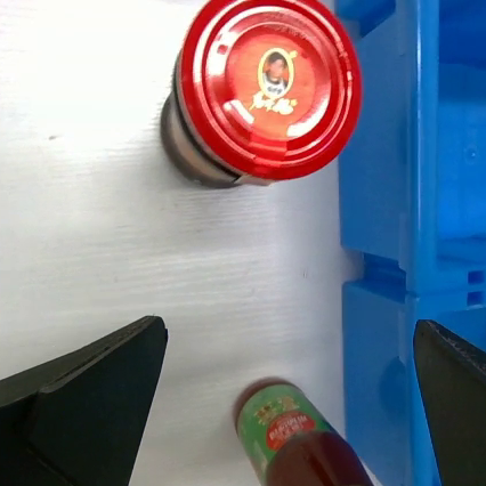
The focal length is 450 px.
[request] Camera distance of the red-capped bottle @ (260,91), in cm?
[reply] 15.1
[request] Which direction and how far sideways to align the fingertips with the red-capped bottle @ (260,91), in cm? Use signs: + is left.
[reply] +0.9
